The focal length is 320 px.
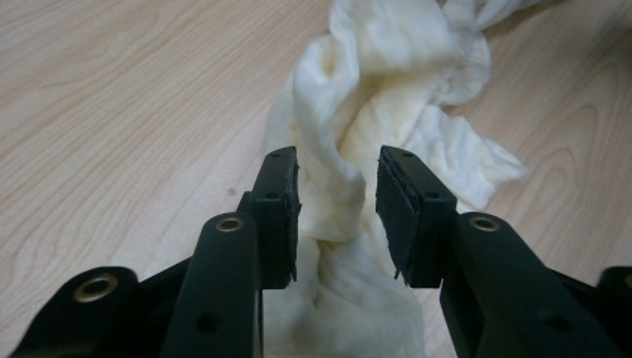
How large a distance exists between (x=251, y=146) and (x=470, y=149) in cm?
10.6

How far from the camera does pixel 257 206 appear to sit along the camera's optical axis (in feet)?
0.25

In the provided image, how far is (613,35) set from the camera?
0.676 feet

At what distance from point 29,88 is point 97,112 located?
0.140 ft

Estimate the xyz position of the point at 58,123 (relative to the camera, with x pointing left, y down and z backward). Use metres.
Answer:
(0.132, -0.029, -0.165)

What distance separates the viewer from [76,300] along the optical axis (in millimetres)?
54

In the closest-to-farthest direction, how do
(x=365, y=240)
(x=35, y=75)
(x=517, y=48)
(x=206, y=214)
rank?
(x=365, y=240) → (x=206, y=214) → (x=35, y=75) → (x=517, y=48)

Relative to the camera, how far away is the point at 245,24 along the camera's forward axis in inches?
7.82

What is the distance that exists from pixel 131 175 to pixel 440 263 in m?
0.14

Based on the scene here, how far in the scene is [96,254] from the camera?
5.47 inches

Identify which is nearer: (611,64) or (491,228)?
(491,228)

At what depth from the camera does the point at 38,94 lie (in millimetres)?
172

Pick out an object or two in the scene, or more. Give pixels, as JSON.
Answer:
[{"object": "cream cloth", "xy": [373, 90]}]

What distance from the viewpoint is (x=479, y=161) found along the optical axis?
0.15 meters

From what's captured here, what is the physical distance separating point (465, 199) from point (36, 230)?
0.19 metres

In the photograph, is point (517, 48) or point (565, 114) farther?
point (517, 48)

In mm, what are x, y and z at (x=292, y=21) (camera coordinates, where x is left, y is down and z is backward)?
(15, -98, -201)

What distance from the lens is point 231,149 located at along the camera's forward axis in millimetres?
162
